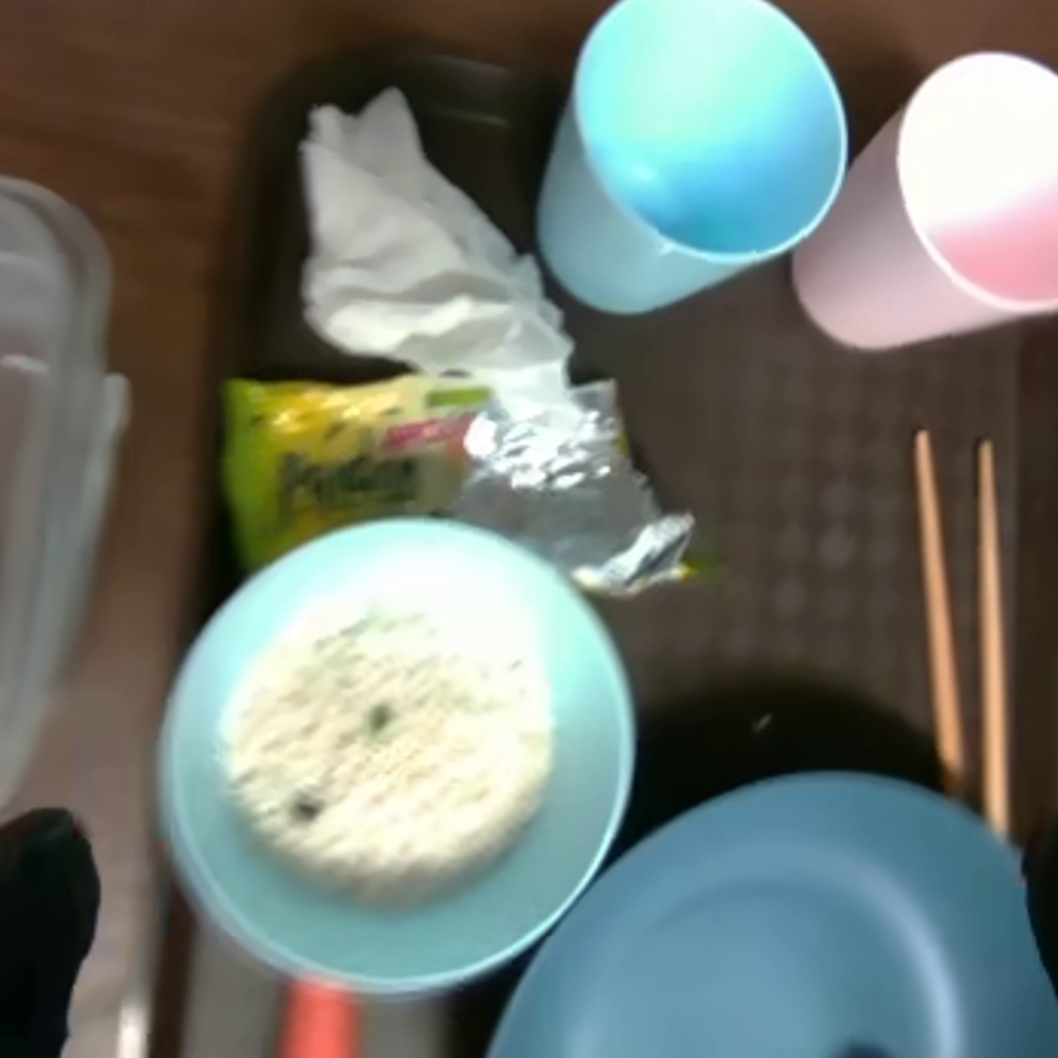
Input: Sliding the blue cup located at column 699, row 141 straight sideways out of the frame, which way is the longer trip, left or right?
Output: left
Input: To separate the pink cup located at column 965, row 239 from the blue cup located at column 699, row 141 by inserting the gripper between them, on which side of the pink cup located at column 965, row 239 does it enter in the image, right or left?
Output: left
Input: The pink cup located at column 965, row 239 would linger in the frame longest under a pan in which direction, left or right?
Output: right
